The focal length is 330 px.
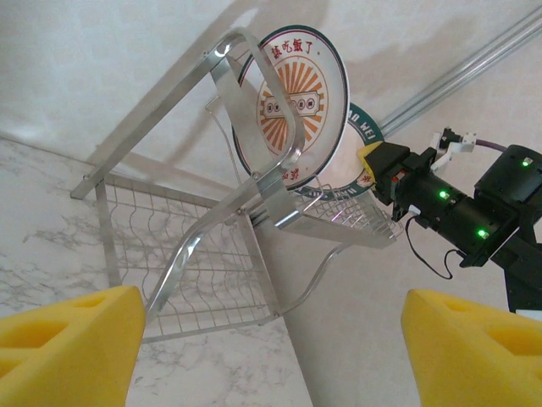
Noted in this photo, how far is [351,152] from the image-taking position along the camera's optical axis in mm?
468

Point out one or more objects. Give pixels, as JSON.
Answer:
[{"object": "orange-centred plate", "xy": [293, 103]}]

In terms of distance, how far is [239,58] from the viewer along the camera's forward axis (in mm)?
429

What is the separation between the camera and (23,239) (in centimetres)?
46.4

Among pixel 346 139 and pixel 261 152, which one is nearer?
pixel 261 152

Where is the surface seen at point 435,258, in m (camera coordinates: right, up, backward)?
(0.356, -0.121, -0.709)

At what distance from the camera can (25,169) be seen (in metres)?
0.52

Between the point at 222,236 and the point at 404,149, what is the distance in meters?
0.51

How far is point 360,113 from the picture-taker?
1.608 ft

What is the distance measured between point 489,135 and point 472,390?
0.78m

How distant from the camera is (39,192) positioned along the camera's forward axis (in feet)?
1.71

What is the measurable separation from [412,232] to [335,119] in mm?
512

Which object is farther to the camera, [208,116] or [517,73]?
[517,73]

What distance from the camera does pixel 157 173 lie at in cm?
71.2

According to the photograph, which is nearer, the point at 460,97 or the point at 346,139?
the point at 346,139

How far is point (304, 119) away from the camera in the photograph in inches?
14.52

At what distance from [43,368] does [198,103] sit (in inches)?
22.69

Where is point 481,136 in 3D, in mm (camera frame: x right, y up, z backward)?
(453, 139, -704)
